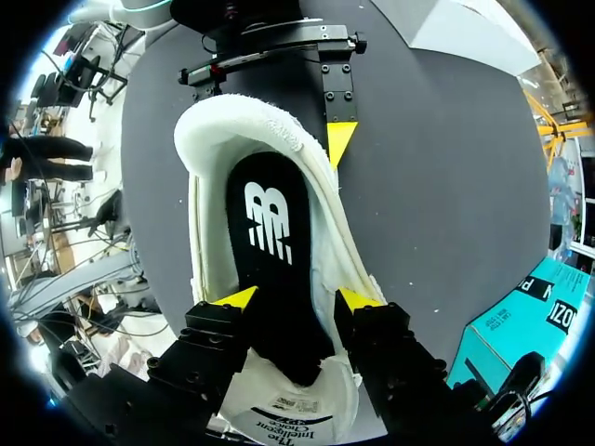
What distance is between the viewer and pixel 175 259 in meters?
0.192

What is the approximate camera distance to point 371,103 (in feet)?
0.498

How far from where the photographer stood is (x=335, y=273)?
10.6cm

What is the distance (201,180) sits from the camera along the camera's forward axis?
91 millimetres

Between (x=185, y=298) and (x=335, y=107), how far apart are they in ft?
0.820

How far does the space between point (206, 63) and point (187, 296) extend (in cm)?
24.3

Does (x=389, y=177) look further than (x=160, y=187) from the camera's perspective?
No

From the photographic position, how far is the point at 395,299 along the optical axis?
17.1 cm

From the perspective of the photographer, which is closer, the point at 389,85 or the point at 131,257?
the point at 389,85

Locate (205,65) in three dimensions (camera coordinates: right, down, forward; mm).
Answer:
(-74, -122, 107)

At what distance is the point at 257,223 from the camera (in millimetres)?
131

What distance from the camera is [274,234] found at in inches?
5.08

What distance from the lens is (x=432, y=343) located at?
17.4 centimetres

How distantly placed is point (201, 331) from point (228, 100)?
0.312 ft

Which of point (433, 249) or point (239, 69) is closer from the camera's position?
point (239, 69)

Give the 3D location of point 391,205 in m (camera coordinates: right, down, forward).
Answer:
(0.083, -0.012, 0.162)

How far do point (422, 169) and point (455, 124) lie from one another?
76 millimetres
